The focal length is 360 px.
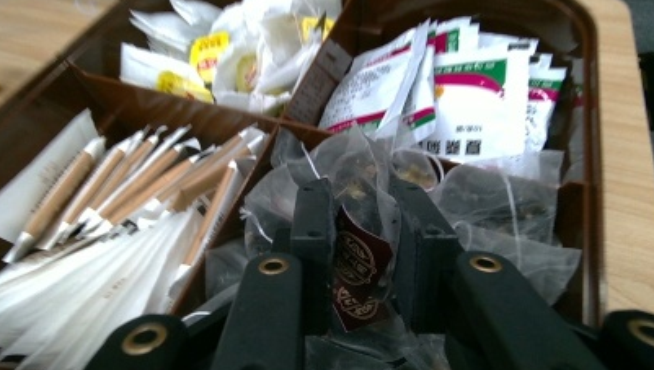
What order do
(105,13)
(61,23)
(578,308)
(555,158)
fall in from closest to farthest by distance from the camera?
(578,308)
(555,158)
(105,13)
(61,23)

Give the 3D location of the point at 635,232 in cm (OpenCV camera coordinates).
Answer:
(15.4, 2.4, 17.6)

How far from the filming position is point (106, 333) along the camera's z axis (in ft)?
0.403

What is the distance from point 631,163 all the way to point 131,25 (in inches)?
11.83

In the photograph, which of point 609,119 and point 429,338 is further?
point 609,119

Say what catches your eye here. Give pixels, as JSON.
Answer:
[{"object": "clear tea bag", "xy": [359, 256]}]

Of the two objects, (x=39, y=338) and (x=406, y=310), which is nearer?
(x=406, y=310)

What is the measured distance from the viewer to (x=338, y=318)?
9.9cm

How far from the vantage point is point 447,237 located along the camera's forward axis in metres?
0.073

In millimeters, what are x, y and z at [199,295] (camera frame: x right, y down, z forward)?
(-46, 40, 129)

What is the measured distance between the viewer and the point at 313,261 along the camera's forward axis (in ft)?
0.245

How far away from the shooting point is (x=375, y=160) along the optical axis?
0.109 m

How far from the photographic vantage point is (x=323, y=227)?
3.08 inches

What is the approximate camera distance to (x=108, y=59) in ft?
0.657

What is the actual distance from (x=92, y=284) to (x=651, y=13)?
179.2 centimetres

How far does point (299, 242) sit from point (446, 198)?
0.257ft

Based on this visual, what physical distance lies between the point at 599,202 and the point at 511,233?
3.1 centimetres

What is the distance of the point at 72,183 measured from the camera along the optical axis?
0.169m
